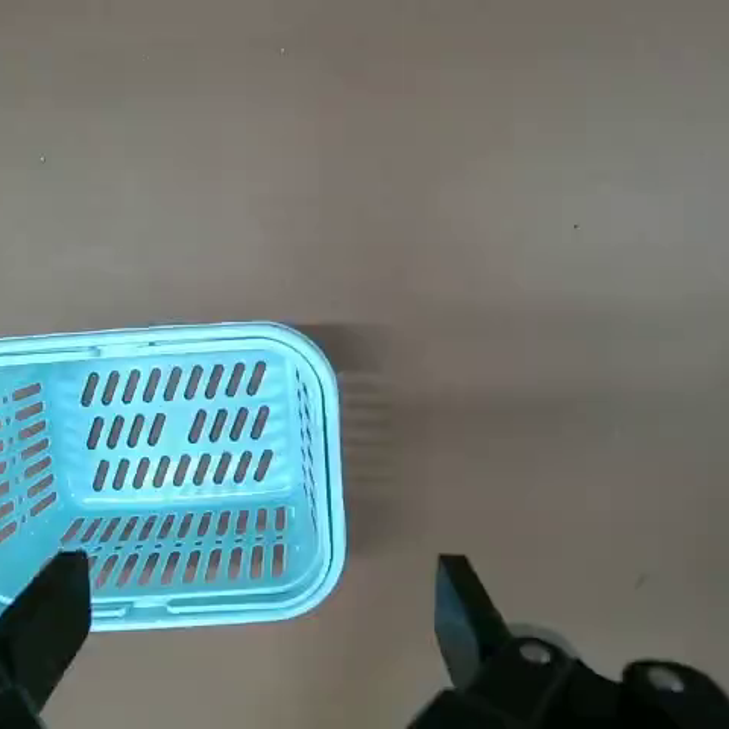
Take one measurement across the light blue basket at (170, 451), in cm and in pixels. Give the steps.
Actual size ≈ 23.5 cm
Edges: (118, 331), (137, 628)
Size in pixels = √((137 − 118)² + (628 − 331)²) = 298 px
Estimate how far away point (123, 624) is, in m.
0.463
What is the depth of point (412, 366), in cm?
61.4
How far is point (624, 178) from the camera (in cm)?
58.3
